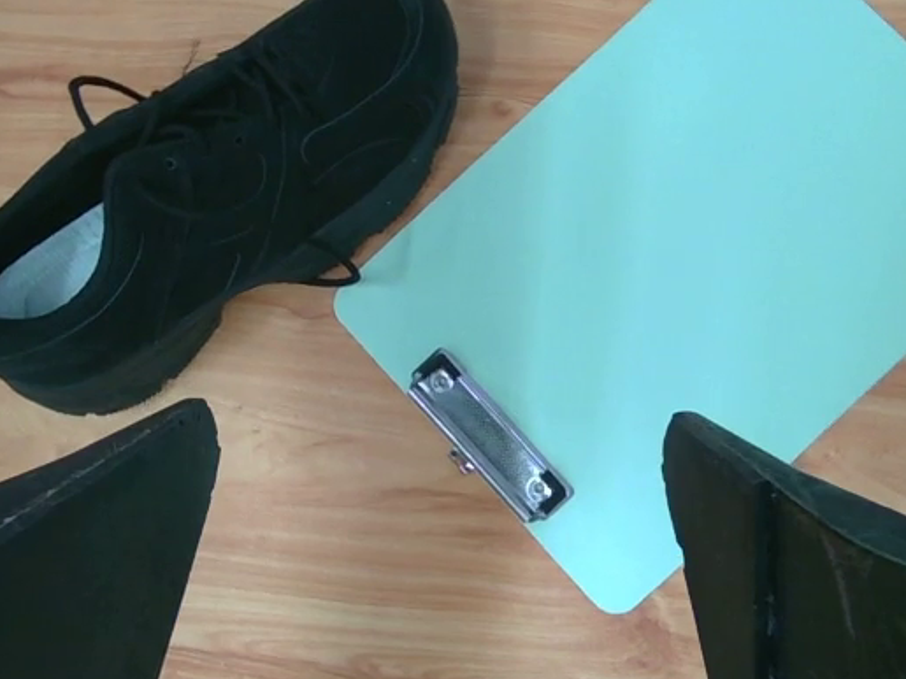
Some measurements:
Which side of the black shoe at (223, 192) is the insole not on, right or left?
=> right
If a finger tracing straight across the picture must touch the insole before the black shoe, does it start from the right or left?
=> left
